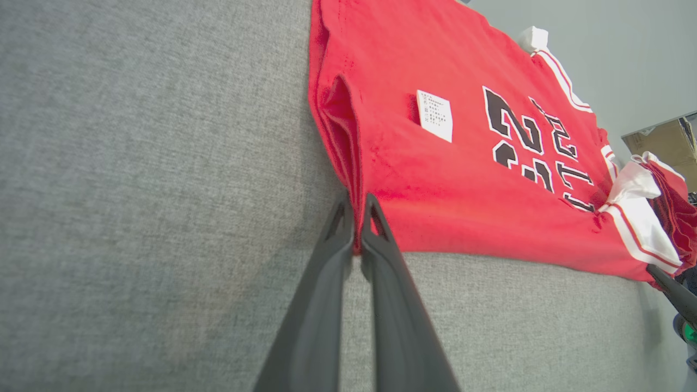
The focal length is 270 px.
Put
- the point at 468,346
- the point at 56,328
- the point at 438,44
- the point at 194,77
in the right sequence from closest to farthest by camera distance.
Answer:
the point at 56,328 < the point at 194,77 < the point at 468,346 < the point at 438,44

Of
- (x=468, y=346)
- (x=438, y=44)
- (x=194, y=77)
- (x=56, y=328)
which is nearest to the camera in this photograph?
(x=56, y=328)

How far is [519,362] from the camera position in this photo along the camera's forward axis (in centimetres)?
16.3

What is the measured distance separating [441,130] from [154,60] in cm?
14.8

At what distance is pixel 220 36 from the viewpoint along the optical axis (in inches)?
4.57

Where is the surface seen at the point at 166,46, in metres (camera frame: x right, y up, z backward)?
(-0.072, 0.057, -0.104)

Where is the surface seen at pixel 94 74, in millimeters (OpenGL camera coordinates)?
(-89, 40, -90)

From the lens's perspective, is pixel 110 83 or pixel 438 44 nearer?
pixel 110 83

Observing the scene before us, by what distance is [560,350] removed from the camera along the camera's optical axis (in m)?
0.19

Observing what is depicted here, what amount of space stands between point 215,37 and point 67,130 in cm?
6.6

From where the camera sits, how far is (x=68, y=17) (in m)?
0.09

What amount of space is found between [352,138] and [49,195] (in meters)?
0.10

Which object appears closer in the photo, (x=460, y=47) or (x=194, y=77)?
(x=194, y=77)

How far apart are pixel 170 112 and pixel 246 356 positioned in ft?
0.31

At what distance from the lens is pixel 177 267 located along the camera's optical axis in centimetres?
8.9

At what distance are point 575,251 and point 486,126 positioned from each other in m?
0.13

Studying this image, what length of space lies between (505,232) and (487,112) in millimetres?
93

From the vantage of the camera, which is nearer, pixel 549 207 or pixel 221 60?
pixel 221 60

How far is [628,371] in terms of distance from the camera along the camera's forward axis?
0.24 metres

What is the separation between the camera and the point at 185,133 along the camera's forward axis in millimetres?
99

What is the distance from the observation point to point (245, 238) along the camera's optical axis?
10.1cm

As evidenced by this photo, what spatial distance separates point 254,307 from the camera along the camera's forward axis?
0.10 meters

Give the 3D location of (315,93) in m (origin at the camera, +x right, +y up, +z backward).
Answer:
(-0.015, 0.045, -0.128)
